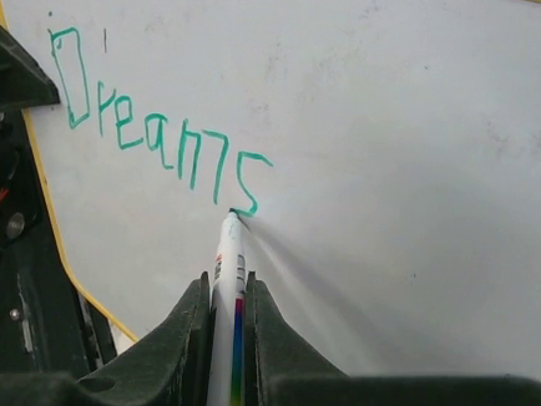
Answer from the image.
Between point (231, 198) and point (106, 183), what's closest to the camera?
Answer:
point (231, 198)
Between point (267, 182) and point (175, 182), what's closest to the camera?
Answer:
point (267, 182)
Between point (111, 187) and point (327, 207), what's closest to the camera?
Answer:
point (327, 207)
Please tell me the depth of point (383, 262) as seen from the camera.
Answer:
16.2 cm
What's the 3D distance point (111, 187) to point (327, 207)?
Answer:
14.8 cm
